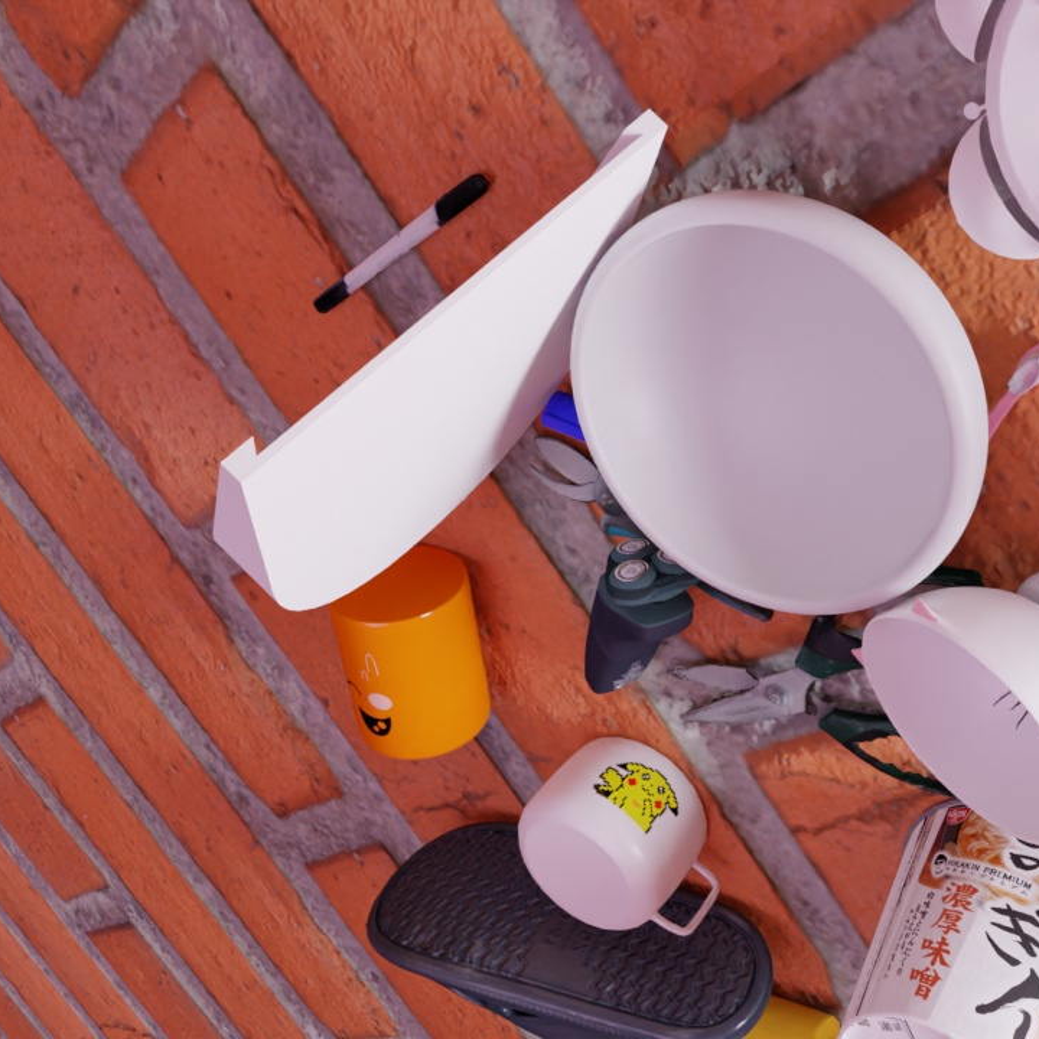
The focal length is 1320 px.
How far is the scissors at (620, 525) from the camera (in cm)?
64.0
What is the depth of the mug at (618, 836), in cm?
74.5
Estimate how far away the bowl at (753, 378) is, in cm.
53.3
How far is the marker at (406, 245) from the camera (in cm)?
65.2
